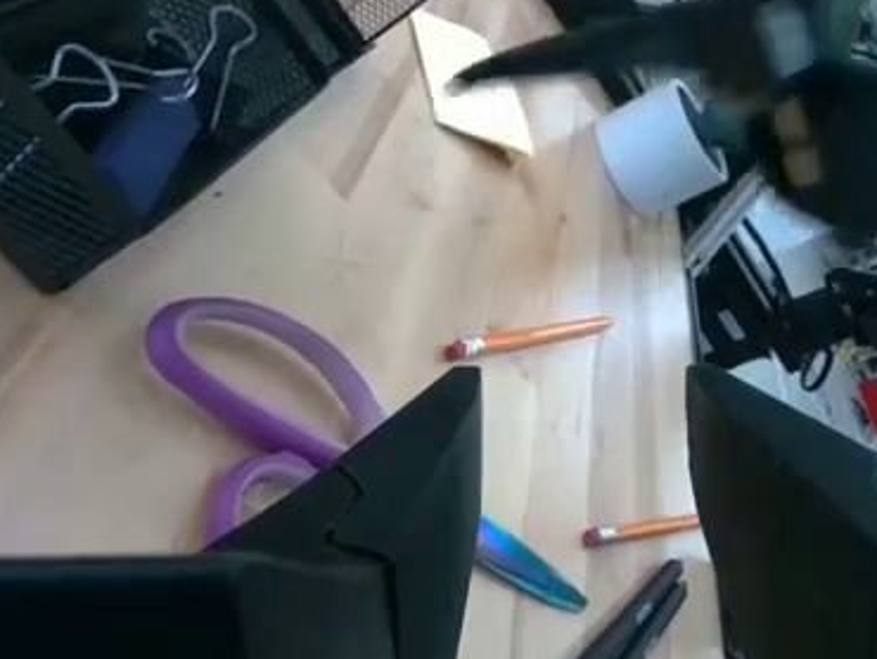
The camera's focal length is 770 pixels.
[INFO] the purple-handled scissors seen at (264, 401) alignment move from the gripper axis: 8.9 cm to the left, 6.6 cm down
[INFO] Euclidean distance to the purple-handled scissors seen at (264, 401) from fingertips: 15.7 cm
